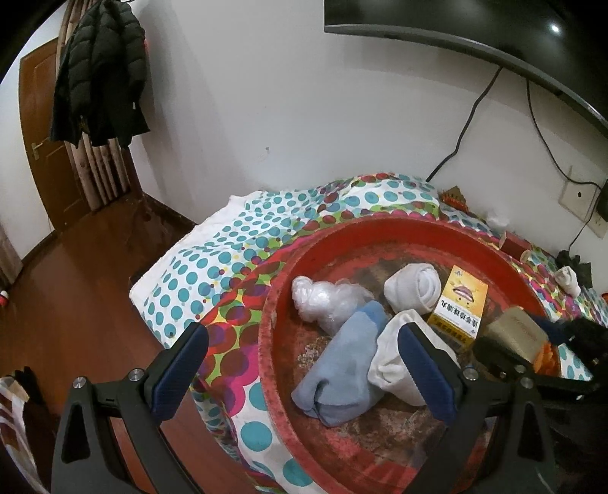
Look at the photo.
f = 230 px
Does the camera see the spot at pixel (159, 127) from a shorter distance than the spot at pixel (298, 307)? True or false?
false
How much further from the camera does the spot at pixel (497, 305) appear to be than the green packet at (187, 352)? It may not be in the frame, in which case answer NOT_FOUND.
NOT_FOUND
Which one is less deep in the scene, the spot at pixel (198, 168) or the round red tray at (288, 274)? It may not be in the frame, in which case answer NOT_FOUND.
the round red tray at (288, 274)
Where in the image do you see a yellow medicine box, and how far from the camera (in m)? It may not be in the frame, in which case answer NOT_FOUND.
(461, 304), 0.185 m
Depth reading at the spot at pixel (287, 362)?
0.179 m
